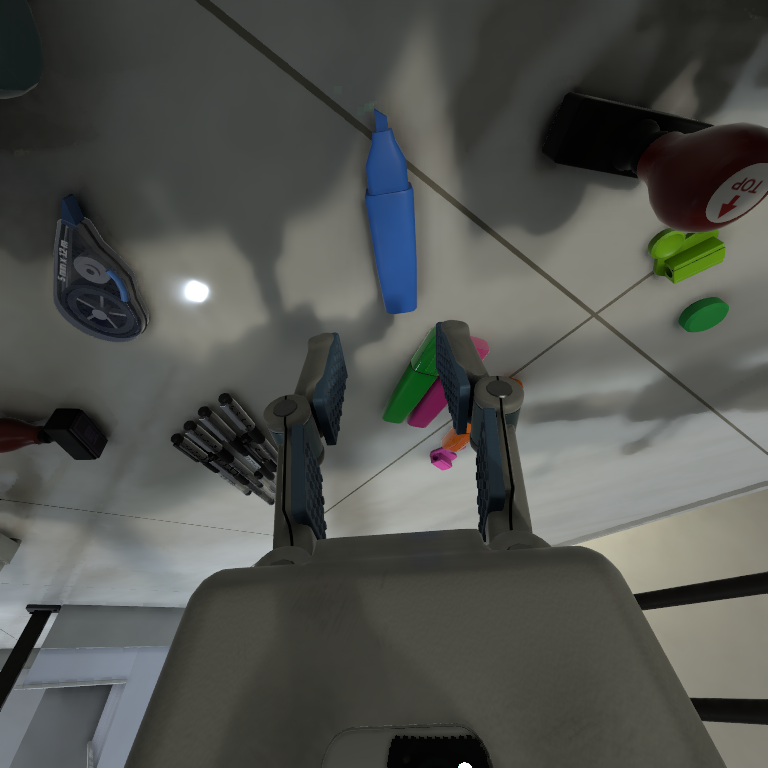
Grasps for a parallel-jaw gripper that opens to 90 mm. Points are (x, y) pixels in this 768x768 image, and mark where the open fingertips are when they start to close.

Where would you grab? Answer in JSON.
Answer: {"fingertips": [[351, 233], [434, 219]]}

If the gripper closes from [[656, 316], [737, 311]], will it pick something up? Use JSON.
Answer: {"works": true}

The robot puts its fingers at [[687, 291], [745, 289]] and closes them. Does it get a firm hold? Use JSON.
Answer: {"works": false, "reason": "slips"}

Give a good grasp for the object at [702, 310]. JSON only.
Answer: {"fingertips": [[663, 334], [738, 286]]}

